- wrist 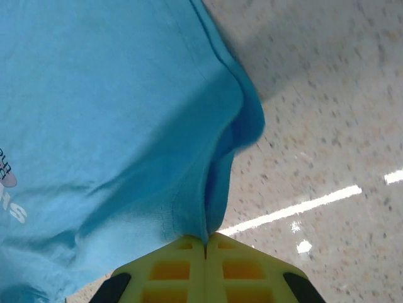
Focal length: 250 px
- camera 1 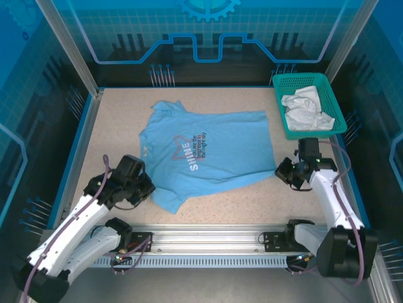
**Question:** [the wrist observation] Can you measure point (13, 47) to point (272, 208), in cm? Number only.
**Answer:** 28.1

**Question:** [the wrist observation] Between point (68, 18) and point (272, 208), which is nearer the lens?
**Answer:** point (272, 208)

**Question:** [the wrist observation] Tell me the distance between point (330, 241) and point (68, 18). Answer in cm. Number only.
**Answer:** 26.0

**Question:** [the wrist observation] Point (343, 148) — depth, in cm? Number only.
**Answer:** 14.2

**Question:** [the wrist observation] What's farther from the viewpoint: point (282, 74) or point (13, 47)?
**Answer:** point (13, 47)

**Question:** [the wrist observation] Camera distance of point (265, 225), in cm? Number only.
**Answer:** 17.8

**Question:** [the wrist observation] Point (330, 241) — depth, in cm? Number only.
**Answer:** 16.1

